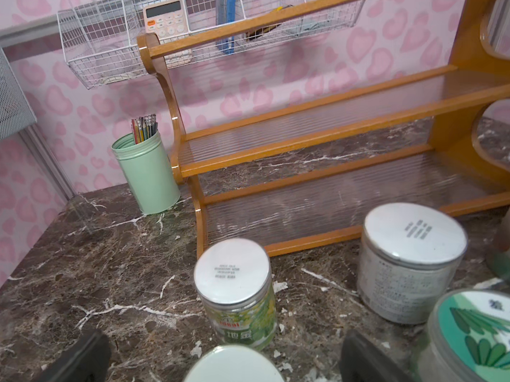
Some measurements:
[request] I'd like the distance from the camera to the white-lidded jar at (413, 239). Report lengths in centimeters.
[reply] 23.5
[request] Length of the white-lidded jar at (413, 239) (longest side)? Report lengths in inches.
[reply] 4.9
